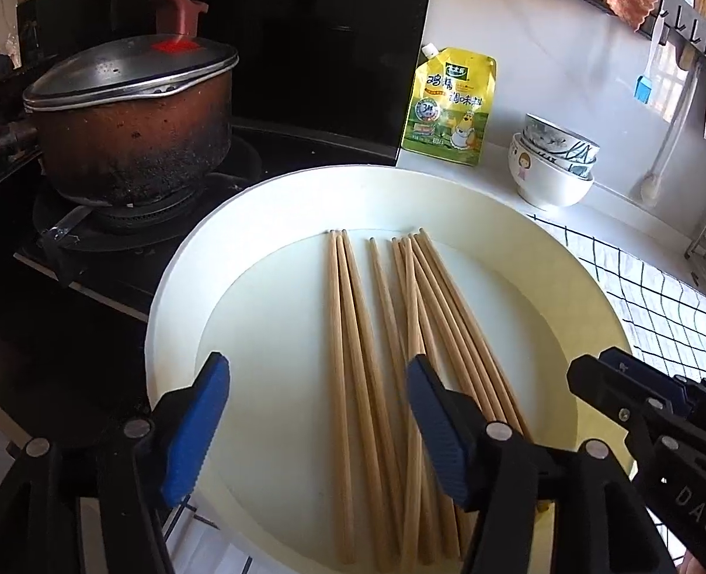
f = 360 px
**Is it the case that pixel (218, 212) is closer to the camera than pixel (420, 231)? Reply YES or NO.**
YES

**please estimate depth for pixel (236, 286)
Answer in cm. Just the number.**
23.8

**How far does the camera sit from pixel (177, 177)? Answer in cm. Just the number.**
23.8

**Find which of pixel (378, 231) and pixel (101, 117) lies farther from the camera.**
pixel (378, 231)

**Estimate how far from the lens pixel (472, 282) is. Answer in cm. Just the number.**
28.4

